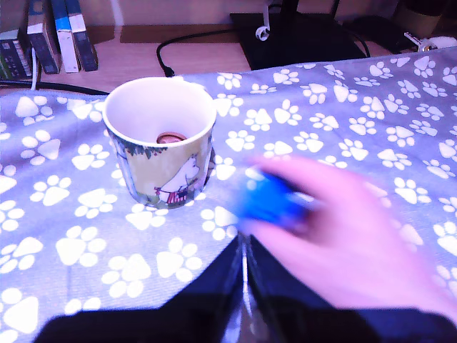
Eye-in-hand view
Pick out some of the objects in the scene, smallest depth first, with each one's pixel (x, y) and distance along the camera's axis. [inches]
brown round object: [166, 137], 11.6 in
white moomin paper cup: [160, 129], 11.6 in
book: [15, 48], 14.0 in
book: [41, 33], 14.2 in
book: [5, 73], 14.6 in
black cable: [71, 88], 14.7 in
book: [86, 52], 15.4 in
book: [71, 63], 15.5 in
black cable: [168, 72], 16.3 in
black monitor stand: [294, 37], 19.7 in

